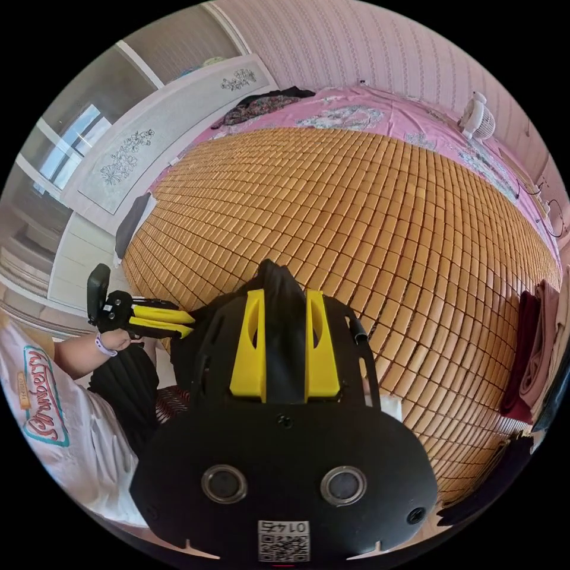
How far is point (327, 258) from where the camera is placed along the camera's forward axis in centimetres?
28.1

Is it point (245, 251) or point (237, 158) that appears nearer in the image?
point (245, 251)

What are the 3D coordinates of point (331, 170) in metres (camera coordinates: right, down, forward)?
(0.118, -0.296, 0.345)

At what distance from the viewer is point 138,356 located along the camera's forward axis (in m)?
0.364

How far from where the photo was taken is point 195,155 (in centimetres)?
68.4

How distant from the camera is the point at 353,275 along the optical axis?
0.844ft

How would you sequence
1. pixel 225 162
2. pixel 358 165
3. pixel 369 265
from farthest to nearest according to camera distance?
pixel 225 162 → pixel 358 165 → pixel 369 265

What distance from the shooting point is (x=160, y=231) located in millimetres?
494

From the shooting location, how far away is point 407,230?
0.828 feet

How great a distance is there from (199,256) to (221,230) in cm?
8.3

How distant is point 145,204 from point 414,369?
3.609 ft

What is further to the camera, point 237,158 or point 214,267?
point 237,158

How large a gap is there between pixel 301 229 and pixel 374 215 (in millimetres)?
148

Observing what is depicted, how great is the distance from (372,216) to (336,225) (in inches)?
3.06

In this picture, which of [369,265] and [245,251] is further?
[245,251]

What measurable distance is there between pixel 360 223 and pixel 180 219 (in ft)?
1.734

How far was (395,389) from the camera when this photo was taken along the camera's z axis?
0.611ft

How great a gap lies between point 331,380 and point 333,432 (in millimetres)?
23

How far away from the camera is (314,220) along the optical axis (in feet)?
1.041

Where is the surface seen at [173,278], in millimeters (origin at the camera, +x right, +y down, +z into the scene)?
(-290, -29, 384)

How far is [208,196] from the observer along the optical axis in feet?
1.500

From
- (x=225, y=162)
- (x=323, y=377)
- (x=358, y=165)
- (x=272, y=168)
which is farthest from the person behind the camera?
(x=225, y=162)

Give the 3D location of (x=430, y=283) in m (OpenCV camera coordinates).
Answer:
(0.242, -0.011, 0.212)
